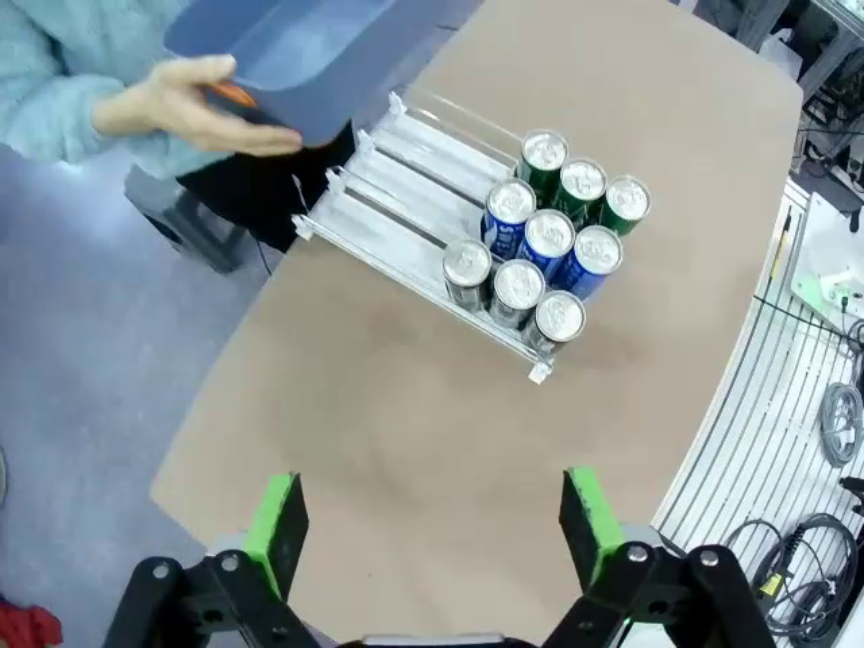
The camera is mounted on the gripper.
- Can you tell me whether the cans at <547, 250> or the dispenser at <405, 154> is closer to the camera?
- It's the cans.
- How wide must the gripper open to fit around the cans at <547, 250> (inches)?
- Approximately 1.8 in.
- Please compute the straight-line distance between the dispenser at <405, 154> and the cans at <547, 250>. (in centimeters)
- Around 28.6 cm, point to point.
